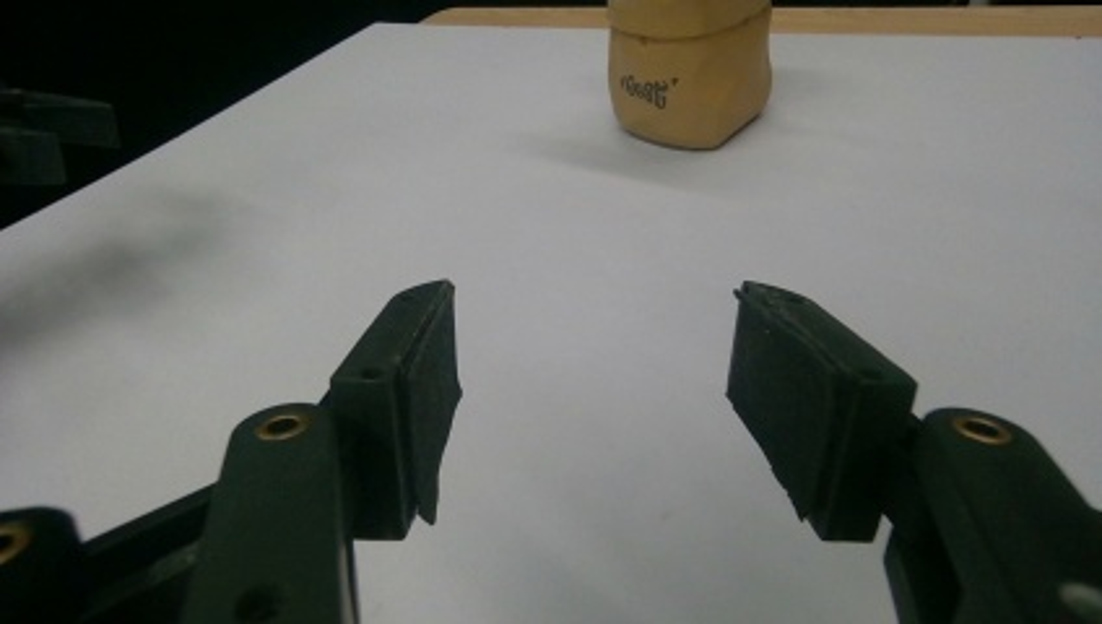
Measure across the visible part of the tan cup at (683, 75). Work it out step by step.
Actual span ≈ 8.0 cm
Edges: (609, 75), (770, 75)
Span in pixels = 770 − 609 = 161 px
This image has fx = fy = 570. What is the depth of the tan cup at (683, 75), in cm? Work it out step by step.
Depth = focal length × actual span ÷ span in pixels = 570 × 8.0 ÷ 161 = 28.3 cm
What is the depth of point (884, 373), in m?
0.07
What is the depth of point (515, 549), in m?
0.17
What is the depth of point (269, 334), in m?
0.27
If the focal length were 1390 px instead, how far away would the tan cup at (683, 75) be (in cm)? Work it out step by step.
Depth = focal length × actual span ÷ span in pixels = 1390 × 8.0 ÷ 161 = 69.1 cm
